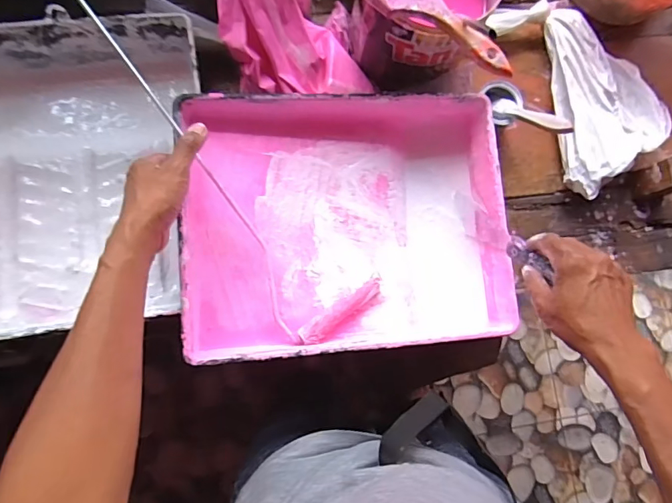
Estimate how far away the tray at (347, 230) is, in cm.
51.9
